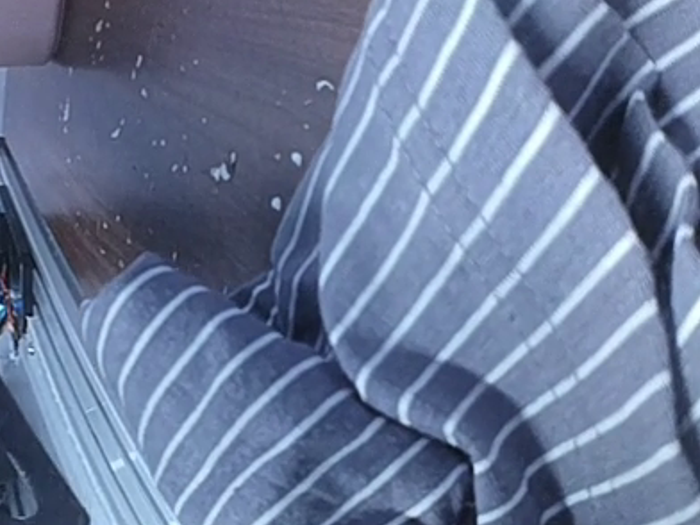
more distant of point x=147, y=159 / point x=291, y=59: point x=147, y=159
farther from lens, point x=190, y=129 or point x=347, y=486: point x=190, y=129
nearer the camera, point x=199, y=215 or point x=359, y=202: point x=359, y=202
point x=315, y=143 depth estimate: 13 centimetres
true distance point x=147, y=159 to point x=190, y=129: 4 centimetres
real distance point x=199, y=215 to point x=291, y=59: 6 centimetres
